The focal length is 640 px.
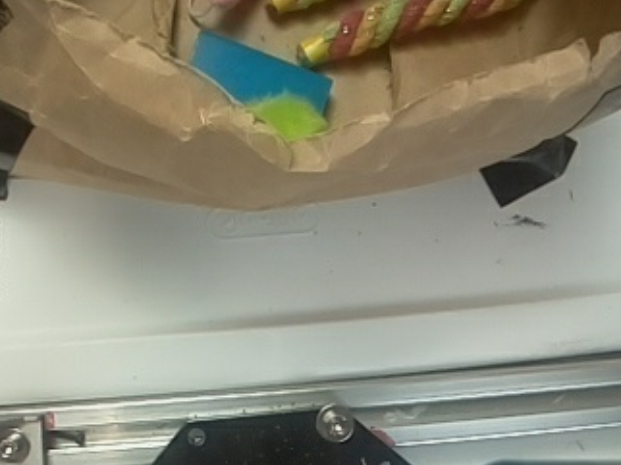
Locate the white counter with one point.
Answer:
(247,290)

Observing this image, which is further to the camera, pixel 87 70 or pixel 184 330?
pixel 184 330

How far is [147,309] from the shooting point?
27.7 centimetres

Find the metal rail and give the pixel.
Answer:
[380, 413]

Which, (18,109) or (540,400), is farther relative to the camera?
(540,400)

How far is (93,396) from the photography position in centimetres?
27.1

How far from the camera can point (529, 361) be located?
298 millimetres

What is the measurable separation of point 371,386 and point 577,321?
0.10m

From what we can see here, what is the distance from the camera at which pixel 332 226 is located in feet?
0.96

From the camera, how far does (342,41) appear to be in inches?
11.53

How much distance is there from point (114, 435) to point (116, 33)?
0.19 m

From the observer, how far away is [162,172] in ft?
0.56

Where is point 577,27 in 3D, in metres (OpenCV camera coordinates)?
(0.113, -0.087, 0.294)

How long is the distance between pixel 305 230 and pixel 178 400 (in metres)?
0.10

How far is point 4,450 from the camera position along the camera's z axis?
10.26 inches

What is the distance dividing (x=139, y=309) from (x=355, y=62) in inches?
5.84

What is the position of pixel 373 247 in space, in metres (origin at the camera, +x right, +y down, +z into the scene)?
(0.028, 0.007, 0.294)

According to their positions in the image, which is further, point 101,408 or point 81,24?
point 101,408

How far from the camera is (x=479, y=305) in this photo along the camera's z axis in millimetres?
296
